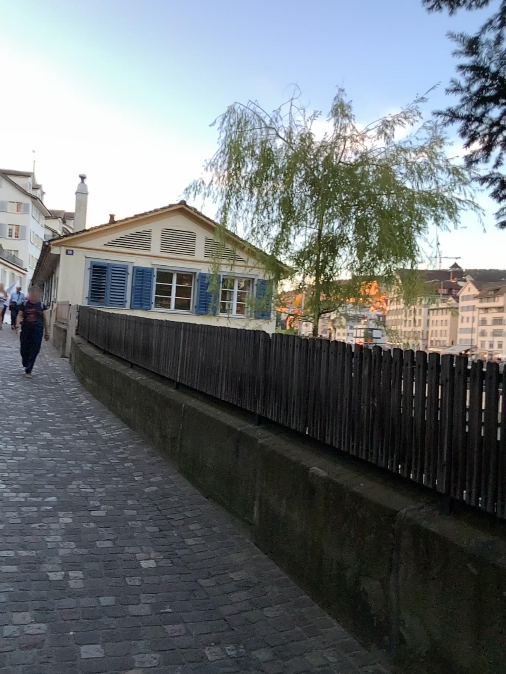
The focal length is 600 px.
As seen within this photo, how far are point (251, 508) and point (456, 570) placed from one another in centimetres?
184

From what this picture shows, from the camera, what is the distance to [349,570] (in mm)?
2896

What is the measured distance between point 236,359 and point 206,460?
2.84ft

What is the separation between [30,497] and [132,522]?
0.78 metres

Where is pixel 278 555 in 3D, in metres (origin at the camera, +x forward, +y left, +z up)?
(3.51, -0.15, -1.27)

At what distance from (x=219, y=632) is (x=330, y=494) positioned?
0.84 meters

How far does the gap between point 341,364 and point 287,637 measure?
1.38 metres

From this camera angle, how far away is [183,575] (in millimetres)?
3306

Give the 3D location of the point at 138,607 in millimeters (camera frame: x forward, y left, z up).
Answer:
(2927, 557, -1311)

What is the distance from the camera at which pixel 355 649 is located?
8.93 feet

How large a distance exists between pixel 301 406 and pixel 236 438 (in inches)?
30.5

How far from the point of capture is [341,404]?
328cm

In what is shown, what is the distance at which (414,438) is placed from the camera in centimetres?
271

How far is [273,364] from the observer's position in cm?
398

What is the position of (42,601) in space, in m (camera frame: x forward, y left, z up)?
(2.86, 1.00, -1.25)

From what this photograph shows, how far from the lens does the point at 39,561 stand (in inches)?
128

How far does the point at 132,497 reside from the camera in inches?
175

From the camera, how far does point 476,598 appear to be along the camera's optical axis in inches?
85.6
